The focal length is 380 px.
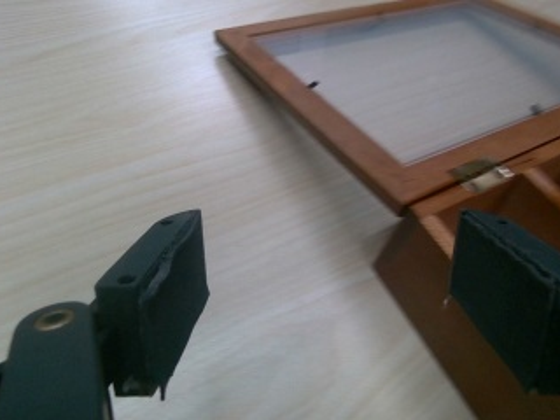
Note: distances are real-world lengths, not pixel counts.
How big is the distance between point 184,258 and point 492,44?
1.158ft

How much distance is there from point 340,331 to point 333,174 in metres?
0.091

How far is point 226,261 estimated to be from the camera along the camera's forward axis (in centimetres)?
18.0

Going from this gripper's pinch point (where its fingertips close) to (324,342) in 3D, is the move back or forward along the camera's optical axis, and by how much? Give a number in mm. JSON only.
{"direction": "forward", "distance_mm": 50}

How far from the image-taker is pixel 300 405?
0.148 metres

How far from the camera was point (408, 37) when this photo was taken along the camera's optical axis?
1.036 feet

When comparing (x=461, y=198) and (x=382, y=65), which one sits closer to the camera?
(x=461, y=198)

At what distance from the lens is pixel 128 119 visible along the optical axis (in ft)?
0.743

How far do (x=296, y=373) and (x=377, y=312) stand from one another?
4.7 cm

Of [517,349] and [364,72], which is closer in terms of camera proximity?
[517,349]

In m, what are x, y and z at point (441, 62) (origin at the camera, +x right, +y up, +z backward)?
(0.130, 0.119, -0.299)

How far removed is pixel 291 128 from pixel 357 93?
0.063 meters

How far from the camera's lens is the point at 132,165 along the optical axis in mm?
207

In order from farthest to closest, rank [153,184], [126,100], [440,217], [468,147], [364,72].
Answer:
[364,72] → [126,100] → [153,184] → [468,147] → [440,217]

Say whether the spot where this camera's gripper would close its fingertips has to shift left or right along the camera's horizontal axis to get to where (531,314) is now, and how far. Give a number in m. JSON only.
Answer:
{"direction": "right", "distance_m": 0.034}

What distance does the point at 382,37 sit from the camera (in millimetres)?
311

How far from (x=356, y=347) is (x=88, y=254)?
127mm

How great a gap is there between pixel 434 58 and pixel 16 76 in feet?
0.974

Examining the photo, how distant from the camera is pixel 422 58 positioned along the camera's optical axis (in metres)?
0.299

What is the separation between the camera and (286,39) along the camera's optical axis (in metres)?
0.294

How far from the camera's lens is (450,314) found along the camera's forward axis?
5.78 inches

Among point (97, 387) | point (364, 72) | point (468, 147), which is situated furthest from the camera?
point (364, 72)

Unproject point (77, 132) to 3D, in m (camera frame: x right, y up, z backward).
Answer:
(-0.114, 0.044, -0.217)

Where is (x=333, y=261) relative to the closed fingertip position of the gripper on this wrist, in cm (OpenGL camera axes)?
(1.3, -1.8, -7.3)

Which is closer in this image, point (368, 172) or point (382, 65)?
point (368, 172)

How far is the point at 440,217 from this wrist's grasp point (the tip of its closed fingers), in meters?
0.060

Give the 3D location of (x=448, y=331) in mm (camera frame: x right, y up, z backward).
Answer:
(69, -49, -151)
